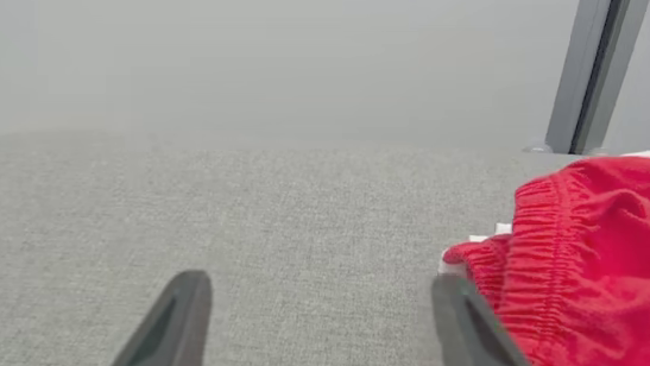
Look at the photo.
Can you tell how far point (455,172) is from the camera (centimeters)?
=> Roughly 36 cm.
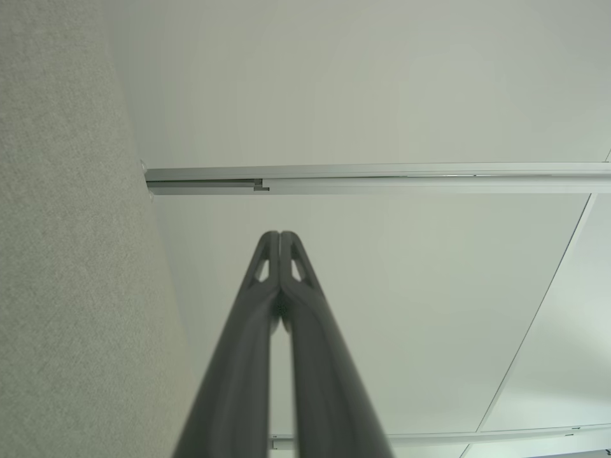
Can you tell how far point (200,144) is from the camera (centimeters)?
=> Roughly 63 cm.
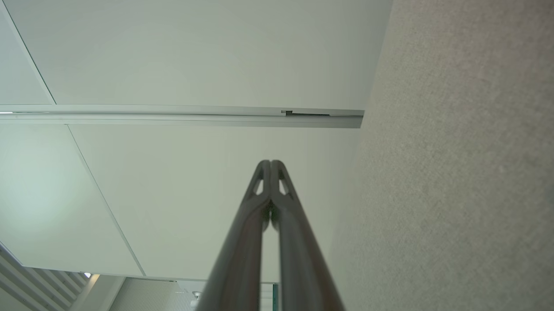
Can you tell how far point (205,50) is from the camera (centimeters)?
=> Roughly 59 cm.
